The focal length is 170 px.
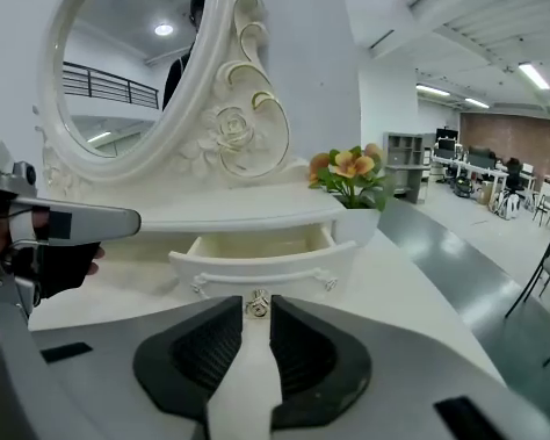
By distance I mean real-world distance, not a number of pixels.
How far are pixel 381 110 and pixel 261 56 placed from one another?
134.70 inches

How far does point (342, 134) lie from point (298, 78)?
12.5 cm

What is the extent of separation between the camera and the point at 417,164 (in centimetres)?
290.0

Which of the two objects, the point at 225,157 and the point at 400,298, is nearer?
the point at 400,298

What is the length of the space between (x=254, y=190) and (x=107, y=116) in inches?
181.94

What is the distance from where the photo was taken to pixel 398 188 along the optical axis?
3073 millimetres

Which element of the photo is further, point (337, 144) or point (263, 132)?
point (337, 144)

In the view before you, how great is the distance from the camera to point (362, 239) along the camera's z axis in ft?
0.82

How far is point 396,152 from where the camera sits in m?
2.82

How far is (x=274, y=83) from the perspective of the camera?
247mm

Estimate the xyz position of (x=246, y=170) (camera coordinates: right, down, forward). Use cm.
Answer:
(-4.6, -8.1, 27.4)

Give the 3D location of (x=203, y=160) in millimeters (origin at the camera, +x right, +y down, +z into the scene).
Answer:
(-117, -98, 264)

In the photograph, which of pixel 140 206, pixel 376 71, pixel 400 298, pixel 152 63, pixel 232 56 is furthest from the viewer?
pixel 152 63

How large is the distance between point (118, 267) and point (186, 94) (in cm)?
31.2

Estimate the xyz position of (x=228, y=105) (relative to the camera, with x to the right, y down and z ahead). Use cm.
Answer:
(-6.9, -17.5, 22.8)

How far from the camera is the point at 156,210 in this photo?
217mm

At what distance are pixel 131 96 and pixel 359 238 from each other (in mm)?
5228

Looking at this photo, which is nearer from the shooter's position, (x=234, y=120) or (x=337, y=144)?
(x=234, y=120)

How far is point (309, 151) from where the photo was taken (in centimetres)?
29.4

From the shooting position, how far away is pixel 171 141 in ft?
0.78

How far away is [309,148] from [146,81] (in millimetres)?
5341

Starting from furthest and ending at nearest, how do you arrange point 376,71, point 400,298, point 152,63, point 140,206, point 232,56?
point 152,63 > point 376,71 > point 140,206 > point 232,56 > point 400,298

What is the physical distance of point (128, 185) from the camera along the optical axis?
10.57 inches
